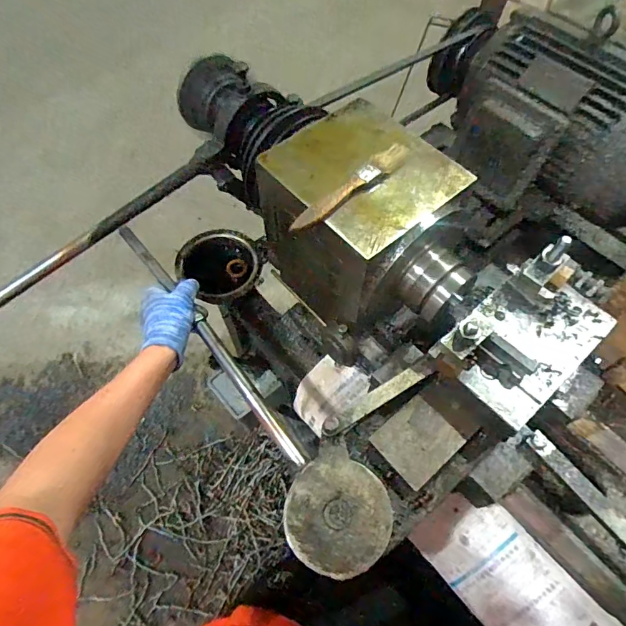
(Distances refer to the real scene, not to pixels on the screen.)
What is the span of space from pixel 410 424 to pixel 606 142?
42.8cm

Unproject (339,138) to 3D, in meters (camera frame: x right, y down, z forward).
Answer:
(0.029, -0.186, 0.462)

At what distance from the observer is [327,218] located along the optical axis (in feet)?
1.354

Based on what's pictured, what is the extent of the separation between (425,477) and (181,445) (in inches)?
41.85

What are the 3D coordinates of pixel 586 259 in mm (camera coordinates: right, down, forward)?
(506, -98, 805)

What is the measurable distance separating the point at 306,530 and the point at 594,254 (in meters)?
0.725

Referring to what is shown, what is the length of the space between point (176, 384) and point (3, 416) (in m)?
0.573

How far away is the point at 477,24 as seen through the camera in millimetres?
670

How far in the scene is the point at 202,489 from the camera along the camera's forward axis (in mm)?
1230

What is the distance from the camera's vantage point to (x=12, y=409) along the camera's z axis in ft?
4.597

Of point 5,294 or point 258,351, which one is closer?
point 5,294

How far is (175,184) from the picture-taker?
0.576 m

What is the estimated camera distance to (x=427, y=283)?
1.452 ft

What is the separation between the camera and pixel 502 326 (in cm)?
46.6

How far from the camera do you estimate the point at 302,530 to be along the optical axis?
39.8 cm

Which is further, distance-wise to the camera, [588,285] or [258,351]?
[258,351]

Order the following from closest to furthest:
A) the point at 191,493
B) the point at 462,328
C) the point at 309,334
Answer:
the point at 462,328 < the point at 309,334 < the point at 191,493

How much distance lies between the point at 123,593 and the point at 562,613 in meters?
1.075

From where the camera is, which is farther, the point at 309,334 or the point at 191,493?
the point at 191,493

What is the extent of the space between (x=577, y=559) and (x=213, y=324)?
639mm

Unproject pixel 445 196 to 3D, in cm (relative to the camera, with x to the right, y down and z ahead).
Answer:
(13.1, -11.5, 42.7)

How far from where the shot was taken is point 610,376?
0.632m

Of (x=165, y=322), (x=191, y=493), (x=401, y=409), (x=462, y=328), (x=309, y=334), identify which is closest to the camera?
(x=462, y=328)
